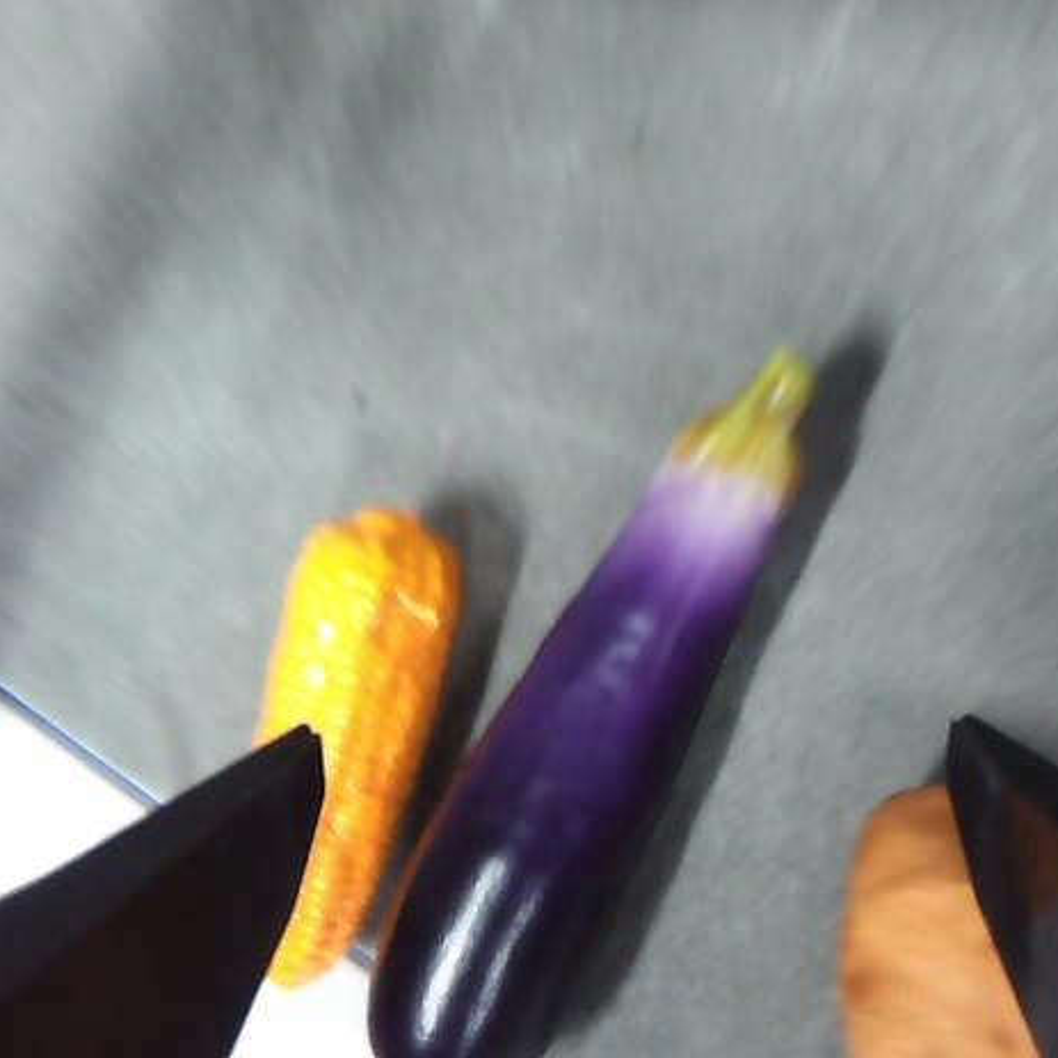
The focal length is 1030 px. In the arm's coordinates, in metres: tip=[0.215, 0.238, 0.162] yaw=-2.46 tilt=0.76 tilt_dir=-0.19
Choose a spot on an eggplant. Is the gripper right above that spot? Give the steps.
Eggplant: pixel (533, 839)
Going straight down, the gripper lands at: (944, 731)
Error right in the picture ~ -0.072 m
Error up in the picture ~ -0.023 m
Picture right, in the arm's axes = (cos(yaw), sin(yaw)) = (cos(-2.46), sin(-2.46)) = (-0.777, -0.630)
Picture up, in the arm's axes = (-sin(yaw), cos(yaw)) = (0.630, -0.777)
Move = error right * picture right + error up * picture up = -0.072 * (-0.777, -0.630) + (-0.023) * (0.630, -0.777) = (0.041, 0.063) m
Goal = tip + move = (0.215, 0.238) + (0.041, 0.063) = (0.256, 0.301) m
Length of the move = sqrt(0.041**2 + 0.063**2) = 0.075 m
Lined up (within 0.02 m)? 0.075 >= 0.02, so no
